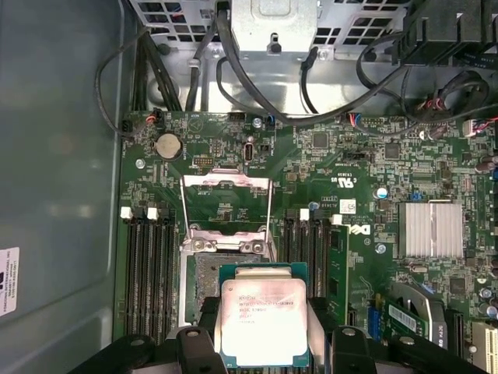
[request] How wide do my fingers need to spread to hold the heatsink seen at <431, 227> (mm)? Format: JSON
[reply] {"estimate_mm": 46}
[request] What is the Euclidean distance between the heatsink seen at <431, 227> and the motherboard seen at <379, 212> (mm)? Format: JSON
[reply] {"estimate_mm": 39}
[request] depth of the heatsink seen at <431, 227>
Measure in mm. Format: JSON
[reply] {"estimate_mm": 234}
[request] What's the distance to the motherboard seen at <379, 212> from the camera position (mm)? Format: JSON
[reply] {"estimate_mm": 246}
